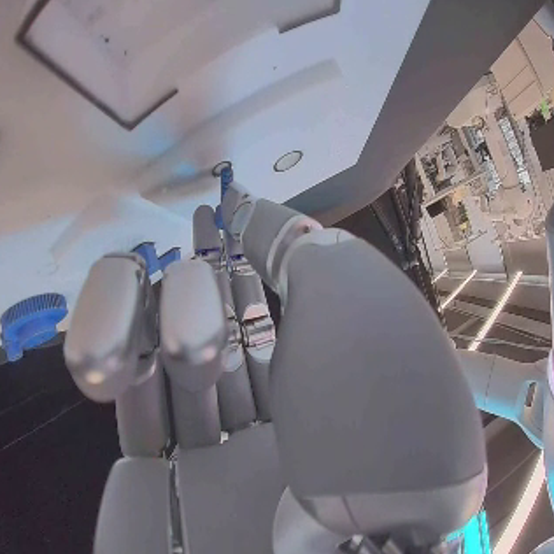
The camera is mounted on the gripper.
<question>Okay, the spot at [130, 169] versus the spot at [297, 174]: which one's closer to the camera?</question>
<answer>The spot at [130, 169]</answer>
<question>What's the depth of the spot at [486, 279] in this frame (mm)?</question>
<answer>Approximately 3147 mm</answer>
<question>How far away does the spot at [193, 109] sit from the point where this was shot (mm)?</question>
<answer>Approximately 83 mm</answer>
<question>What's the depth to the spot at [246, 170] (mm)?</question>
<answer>Approximately 149 mm</answer>
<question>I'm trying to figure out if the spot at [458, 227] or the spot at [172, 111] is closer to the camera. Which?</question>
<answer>The spot at [172, 111]</answer>
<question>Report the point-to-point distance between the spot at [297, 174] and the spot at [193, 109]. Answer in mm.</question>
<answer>Approximately 131 mm</answer>
